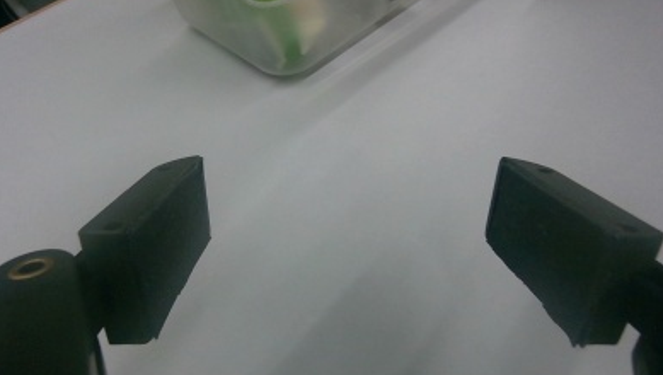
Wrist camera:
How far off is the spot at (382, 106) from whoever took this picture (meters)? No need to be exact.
0.20

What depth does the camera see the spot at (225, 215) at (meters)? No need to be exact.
0.17

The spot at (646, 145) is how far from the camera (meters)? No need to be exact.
0.17

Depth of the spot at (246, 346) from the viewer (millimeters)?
132

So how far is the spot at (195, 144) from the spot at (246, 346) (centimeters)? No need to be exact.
11

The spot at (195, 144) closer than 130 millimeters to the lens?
No.

